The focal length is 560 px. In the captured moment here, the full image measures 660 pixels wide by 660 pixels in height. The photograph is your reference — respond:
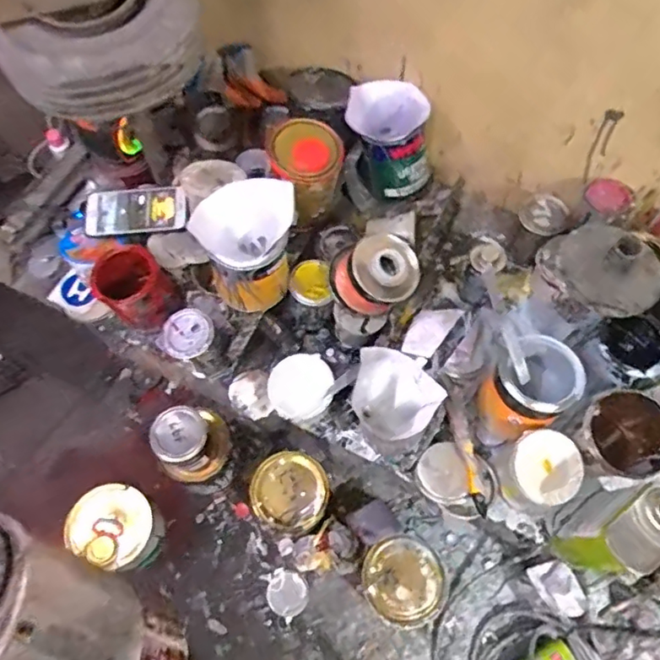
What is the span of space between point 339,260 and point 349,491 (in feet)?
2.467

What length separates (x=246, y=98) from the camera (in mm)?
971

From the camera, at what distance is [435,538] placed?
4.423ft

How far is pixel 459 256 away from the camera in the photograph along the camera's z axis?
99.0 centimetres

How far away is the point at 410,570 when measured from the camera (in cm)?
110.0

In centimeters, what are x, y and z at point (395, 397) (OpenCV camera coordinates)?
(8.7, 9.0, 73.6)

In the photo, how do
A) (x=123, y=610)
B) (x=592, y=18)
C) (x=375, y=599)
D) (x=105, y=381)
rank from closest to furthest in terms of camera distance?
1. (x=123, y=610)
2. (x=592, y=18)
3. (x=375, y=599)
4. (x=105, y=381)

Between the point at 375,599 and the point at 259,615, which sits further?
the point at 259,615

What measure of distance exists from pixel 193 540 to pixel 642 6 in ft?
4.372

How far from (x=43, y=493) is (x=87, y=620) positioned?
116.2 centimetres

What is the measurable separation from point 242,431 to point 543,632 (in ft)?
2.648

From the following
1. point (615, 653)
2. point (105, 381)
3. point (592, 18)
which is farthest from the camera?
point (105, 381)

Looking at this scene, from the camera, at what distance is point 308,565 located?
4.313ft

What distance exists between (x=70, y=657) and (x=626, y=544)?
571 millimetres

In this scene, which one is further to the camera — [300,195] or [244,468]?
[244,468]

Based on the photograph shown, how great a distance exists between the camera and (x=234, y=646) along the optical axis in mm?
1247

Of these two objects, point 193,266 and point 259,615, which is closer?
point 193,266

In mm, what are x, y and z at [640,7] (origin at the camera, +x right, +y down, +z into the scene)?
(369, -384, 661)

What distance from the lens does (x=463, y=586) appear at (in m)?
1.281

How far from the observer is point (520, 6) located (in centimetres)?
72.6

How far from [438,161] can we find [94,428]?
107.1 centimetres

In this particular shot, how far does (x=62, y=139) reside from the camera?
3.152ft

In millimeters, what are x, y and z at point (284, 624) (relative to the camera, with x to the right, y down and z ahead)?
(-103, 674, 1272)
